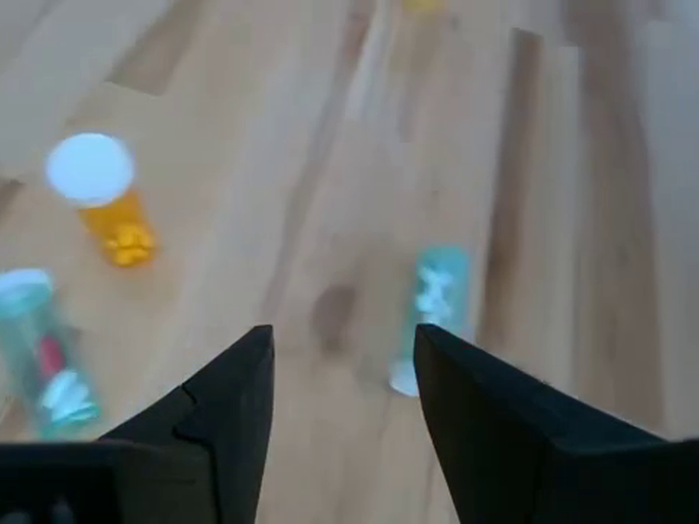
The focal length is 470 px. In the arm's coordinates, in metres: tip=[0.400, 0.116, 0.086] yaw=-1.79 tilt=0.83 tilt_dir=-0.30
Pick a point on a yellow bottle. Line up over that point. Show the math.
Yellow bottle: pixel (89, 162)
Where the gripper would land: (313, 411)
Offset right in the image ≈ -0.081 m
Offset up in the image ≈ 0.067 m
Image right, in the arm's axes = (cos(yaw), sin(yaw)) = (cos(-1.79), sin(-1.79)) = (-0.217, -0.976)
Image up, in the arm's axes = (-sin(yaw), cos(yaw)) = (0.976, -0.217)
Move = offset right * image right + offset up * image up = -0.081 * (-0.217, -0.976) + 0.067 * (0.976, -0.217) = (0.083, 0.065) m
Goal = tip + move = (0.400, 0.116) + (0.083, 0.065) = (0.483, 0.181) m
Length of the move = sqrt(0.083^2 + 0.065^2) = 0.105 m
Already lined up (within 0.02 m)? 0.105 >= 0.02, so no
